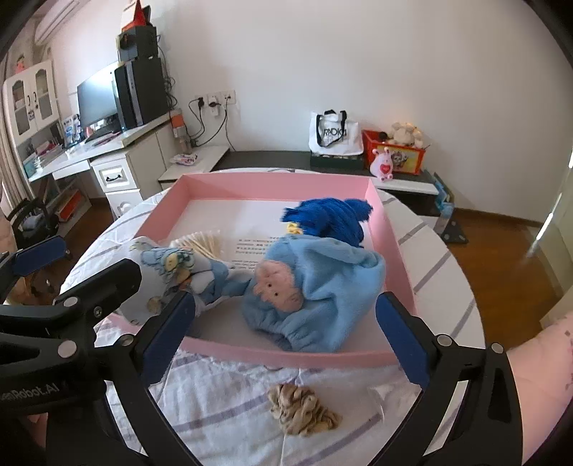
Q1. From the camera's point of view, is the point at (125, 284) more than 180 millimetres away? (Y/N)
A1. N

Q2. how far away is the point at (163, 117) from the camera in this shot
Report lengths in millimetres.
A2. 1045 millimetres

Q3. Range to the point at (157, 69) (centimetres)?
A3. 87.4 centimetres

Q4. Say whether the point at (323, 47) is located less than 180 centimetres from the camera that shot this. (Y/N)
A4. Y

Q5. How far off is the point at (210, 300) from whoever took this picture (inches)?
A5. 6.6 inches

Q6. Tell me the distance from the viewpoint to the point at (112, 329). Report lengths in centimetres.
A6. 17.1 centimetres

